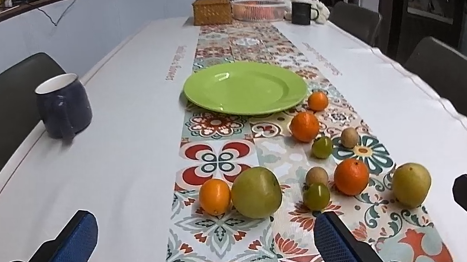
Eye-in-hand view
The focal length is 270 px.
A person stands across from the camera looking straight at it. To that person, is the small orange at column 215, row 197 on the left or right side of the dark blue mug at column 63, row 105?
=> left
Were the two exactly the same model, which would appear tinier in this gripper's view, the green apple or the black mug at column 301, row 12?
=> the black mug
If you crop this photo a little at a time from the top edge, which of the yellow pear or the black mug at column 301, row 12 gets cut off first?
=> the black mug
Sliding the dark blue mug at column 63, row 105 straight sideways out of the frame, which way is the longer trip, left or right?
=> right
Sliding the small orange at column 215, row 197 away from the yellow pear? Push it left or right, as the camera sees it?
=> left
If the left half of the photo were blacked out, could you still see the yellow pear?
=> yes
